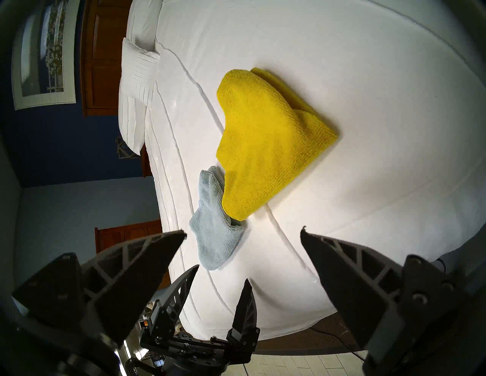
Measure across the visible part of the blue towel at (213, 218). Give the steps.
Actual size ≈ 15.2 cm
Opposite edges: (200, 173), (226, 260)
Size in the image = √((226 − 200)² + (260 − 173)²) = 91 px
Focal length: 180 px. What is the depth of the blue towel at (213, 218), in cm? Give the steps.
Distance = focal length × actual size ÷ size in the image = 180 × 15.2 ÷ 91 = 30.1 cm
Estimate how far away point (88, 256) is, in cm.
176.7
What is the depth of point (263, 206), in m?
0.215
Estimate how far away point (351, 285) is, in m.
0.063
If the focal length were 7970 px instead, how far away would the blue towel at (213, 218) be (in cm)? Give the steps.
Distance = focal length × actual size ÷ size in the image = 7970 × 15.2 ÷ 91 = 1331.3 cm
